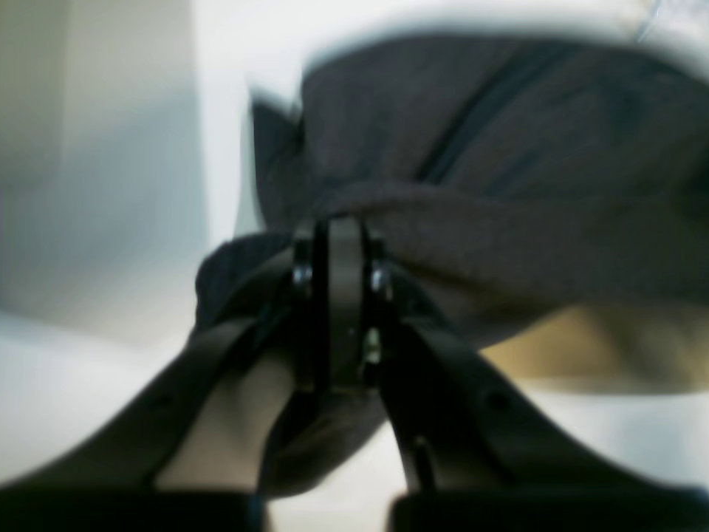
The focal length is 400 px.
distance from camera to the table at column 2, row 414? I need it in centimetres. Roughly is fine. 26 centimetres, roughly.
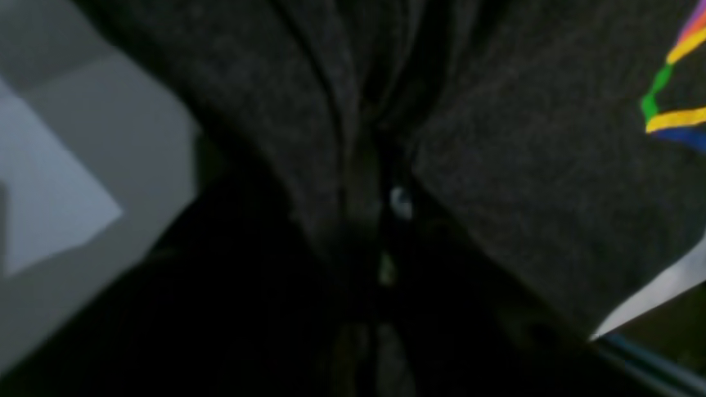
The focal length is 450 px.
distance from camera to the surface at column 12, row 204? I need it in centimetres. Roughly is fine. 9 centimetres, roughly.
